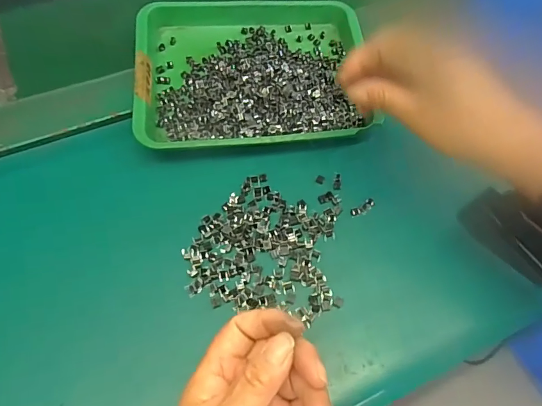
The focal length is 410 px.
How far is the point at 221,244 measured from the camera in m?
0.316

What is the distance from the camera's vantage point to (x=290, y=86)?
37.0 centimetres

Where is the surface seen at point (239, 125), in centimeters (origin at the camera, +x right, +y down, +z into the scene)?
(-2.7, -6.7, 35.1)

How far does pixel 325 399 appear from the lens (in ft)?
0.743

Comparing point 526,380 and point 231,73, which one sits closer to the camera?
point 231,73

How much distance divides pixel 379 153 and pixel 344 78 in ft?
0.378

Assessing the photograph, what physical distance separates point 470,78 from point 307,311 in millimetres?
187

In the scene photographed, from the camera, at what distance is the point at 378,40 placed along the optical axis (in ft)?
0.832

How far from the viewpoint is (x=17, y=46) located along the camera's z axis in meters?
0.421

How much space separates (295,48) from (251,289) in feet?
0.806

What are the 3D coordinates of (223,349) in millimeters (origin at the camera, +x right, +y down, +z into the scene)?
(-27, 85, 240)

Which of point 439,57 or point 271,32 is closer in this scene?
point 439,57

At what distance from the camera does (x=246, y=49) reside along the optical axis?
399mm

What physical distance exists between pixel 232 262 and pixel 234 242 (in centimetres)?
1.6

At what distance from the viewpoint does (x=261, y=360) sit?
0.737 ft

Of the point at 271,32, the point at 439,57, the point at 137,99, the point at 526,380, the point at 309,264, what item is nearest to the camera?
the point at 439,57

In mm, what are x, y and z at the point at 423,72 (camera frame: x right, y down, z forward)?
(95, -82, 247)

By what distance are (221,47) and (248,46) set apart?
27 mm

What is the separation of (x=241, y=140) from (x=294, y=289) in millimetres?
132

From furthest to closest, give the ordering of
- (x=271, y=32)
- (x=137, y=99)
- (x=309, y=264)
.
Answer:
(x=271, y=32), (x=137, y=99), (x=309, y=264)

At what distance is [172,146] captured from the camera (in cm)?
33.7

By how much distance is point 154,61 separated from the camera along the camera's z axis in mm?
394
